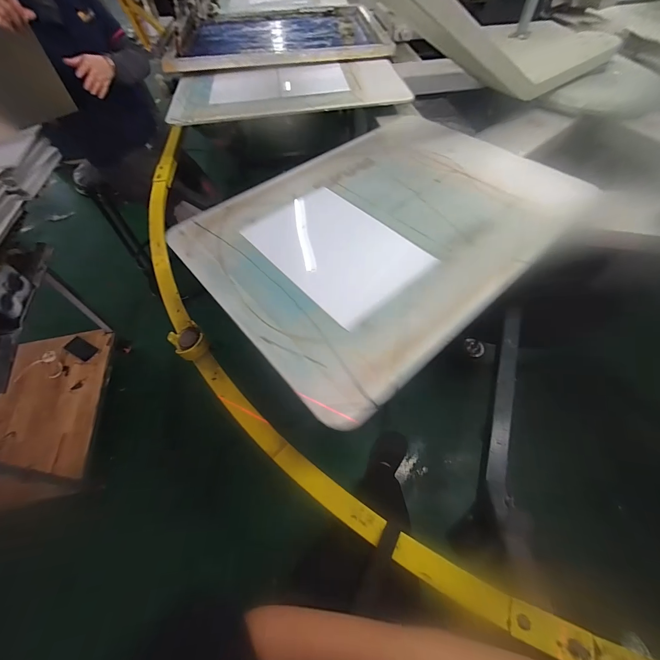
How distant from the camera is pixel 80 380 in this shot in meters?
1.32

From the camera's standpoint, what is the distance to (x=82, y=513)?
114.2 cm

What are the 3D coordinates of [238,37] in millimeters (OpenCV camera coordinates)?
(-414, -1319, 1372)

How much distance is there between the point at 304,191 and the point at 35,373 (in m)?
1.45

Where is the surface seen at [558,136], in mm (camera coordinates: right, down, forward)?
(663, -562, 882)

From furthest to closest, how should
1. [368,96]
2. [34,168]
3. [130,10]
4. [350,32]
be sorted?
[350,32] > [368,96] > [34,168] > [130,10]

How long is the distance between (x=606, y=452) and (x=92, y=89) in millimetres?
2170

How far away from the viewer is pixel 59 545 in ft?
3.57

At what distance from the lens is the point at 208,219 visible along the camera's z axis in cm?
70.9

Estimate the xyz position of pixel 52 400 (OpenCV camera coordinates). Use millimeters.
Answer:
(-1167, 295, 1277)

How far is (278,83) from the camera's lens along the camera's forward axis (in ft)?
3.73

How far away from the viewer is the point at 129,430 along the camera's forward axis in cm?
128.2

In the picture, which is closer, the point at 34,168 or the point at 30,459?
the point at 34,168

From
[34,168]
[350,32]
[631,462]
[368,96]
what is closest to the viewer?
[34,168]

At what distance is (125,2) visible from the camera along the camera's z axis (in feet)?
1.36

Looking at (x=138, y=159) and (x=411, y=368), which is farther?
(x=138, y=159)

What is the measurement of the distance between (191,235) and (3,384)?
2.049ft

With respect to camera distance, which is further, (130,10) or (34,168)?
(34,168)

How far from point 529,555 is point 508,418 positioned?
344 millimetres

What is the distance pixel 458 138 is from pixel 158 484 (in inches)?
66.47

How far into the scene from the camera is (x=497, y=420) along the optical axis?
0.83 meters

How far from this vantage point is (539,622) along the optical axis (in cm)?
40.9

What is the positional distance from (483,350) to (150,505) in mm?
1611
